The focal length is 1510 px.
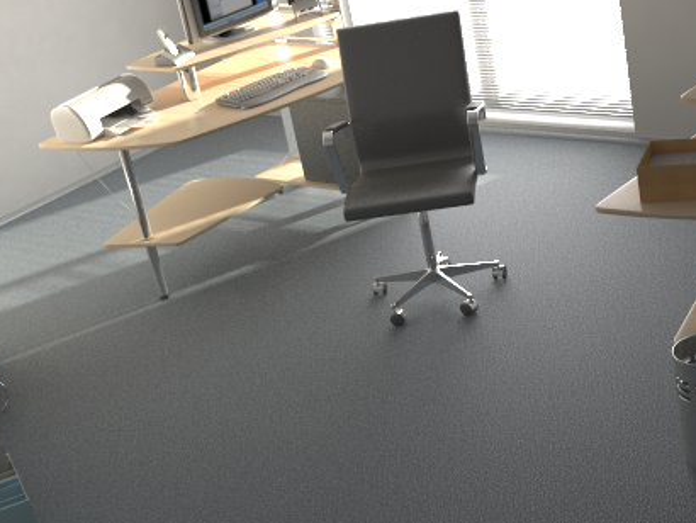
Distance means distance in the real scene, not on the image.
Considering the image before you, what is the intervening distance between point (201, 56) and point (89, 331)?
4.23 feet

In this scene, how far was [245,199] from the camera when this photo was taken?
667 centimetres

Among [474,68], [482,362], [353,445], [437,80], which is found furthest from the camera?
[474,68]

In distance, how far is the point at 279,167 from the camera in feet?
24.4

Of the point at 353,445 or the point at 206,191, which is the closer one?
the point at 353,445

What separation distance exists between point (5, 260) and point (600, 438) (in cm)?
366

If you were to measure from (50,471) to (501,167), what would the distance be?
2891mm

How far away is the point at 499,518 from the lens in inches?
174

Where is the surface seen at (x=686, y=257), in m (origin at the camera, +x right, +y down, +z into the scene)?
(1.33, -0.02, 5.87)

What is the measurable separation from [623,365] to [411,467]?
88 centimetres

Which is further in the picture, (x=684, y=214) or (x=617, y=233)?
(x=617, y=233)

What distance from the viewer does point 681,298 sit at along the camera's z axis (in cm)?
555

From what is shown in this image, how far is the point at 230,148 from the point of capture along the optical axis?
27.4ft

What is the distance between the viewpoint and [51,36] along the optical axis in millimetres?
8050

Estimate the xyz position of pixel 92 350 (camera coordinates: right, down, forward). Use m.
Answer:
(-1.04, 0.37, 6.18)

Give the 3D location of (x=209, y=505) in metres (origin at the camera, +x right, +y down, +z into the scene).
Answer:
(-0.45, 0.79, 4.85)

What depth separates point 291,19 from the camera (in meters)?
6.94

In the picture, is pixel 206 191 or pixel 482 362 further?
pixel 206 191

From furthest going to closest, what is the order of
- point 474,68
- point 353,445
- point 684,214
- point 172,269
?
point 474,68 → point 172,269 → point 353,445 → point 684,214

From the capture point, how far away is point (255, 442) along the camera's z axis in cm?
518

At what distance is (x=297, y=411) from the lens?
5325 mm

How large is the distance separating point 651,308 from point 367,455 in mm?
1294

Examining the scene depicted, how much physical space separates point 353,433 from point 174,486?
63cm
